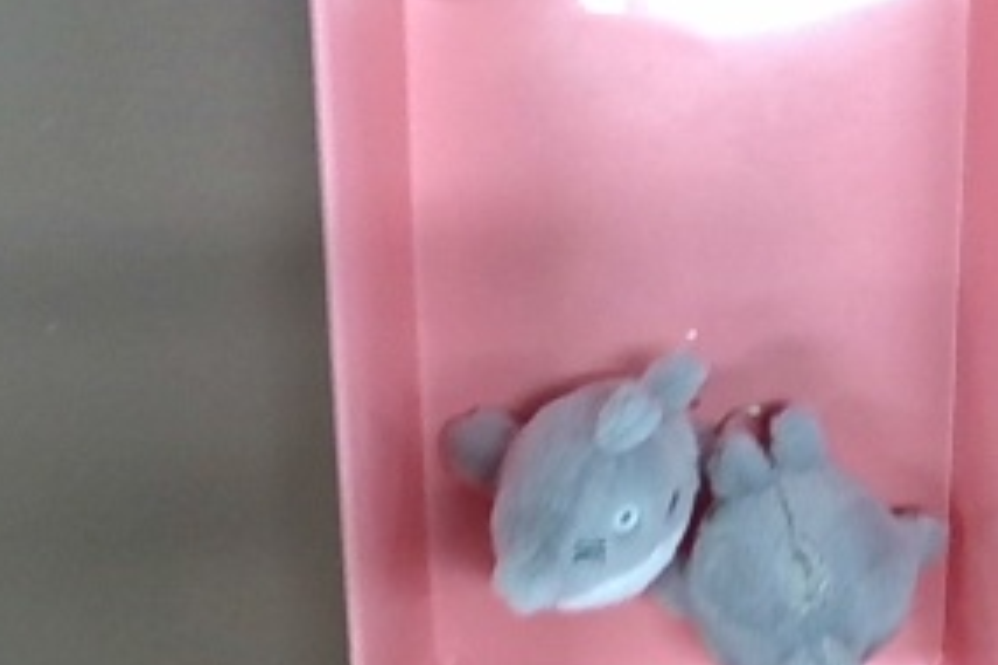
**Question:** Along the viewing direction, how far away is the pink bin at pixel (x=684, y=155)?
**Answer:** 53.8 centimeters.

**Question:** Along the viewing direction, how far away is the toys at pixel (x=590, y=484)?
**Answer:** 48.2 centimeters.

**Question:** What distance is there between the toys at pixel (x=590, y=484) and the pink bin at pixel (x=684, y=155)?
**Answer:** 14.1 centimeters.

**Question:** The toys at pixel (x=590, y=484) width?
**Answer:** 7.8 centimeters.

